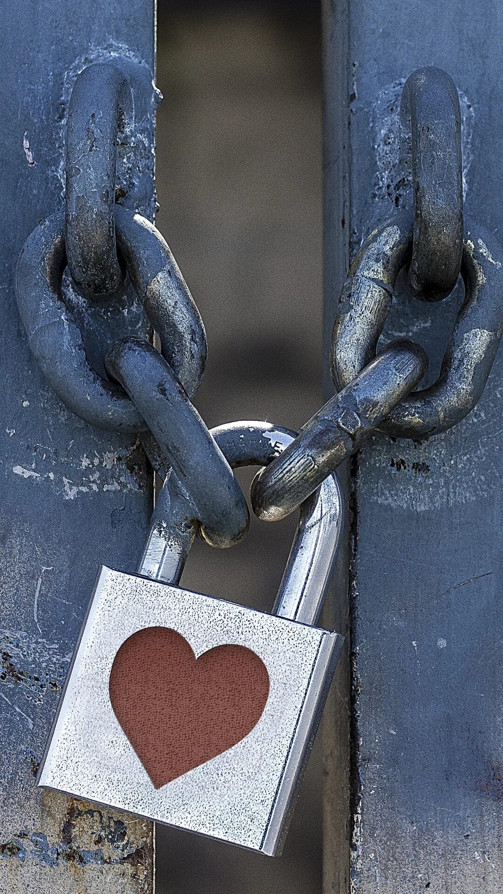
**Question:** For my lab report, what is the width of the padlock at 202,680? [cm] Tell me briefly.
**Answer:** The padlock at 202,680: about 5.0 cm.

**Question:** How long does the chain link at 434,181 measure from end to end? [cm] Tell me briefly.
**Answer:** 4.8 cm, roughly.

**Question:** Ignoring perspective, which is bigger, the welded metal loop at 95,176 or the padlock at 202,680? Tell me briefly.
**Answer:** bigger is the padlock

